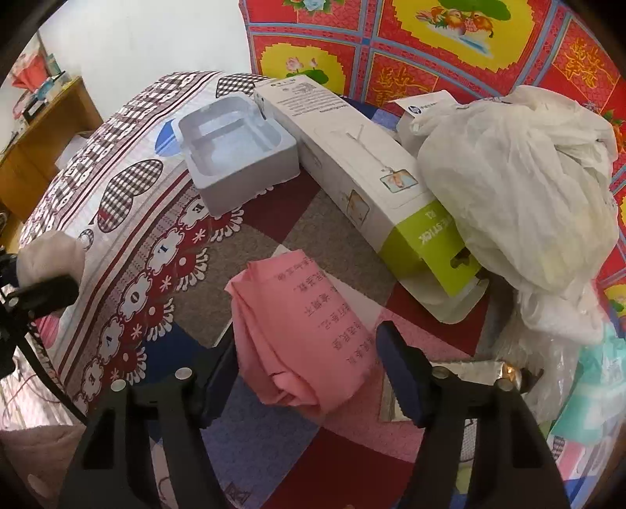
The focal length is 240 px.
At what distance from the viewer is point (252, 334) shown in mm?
96

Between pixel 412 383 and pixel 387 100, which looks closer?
pixel 412 383

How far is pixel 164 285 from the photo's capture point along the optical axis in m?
0.14

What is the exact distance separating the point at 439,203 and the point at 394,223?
1.35 inches

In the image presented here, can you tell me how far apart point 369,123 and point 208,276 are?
0.485 feet

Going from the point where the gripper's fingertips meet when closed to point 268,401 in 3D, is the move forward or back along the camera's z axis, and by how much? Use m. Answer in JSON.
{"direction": "back", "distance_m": 0.038}

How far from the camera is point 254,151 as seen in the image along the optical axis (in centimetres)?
18.0

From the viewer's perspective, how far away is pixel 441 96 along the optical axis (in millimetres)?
151

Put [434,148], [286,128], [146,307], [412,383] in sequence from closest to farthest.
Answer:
[412,383] → [434,148] → [146,307] → [286,128]

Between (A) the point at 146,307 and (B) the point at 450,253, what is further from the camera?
(A) the point at 146,307

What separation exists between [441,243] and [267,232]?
0.10 m

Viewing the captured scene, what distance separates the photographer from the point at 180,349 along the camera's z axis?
0.399 ft

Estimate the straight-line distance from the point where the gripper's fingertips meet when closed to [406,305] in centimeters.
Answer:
5.7

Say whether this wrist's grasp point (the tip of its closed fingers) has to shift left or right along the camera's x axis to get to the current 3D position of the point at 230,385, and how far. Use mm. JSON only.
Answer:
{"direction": "left", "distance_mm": 35}

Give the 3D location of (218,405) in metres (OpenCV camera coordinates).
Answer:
(-0.034, 0.050, 0.069)

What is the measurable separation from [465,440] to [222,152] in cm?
29.0

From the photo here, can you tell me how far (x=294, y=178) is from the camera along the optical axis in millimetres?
172

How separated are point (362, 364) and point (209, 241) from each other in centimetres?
12.0

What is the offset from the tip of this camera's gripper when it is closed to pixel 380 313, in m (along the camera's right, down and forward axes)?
(0.038, -0.006, 0.007)

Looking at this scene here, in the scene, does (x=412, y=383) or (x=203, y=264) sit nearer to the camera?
(x=412, y=383)

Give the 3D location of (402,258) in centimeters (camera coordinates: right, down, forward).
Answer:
(4.8, -0.2, 12.5)

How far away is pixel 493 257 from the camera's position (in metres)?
0.08

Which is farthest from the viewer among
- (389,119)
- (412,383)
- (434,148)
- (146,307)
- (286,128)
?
(389,119)

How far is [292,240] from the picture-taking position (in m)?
0.15

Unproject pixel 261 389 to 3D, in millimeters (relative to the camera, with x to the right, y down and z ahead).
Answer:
(-23, 54, 91)

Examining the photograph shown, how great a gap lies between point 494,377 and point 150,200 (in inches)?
11.32

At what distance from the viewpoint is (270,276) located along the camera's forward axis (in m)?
0.12
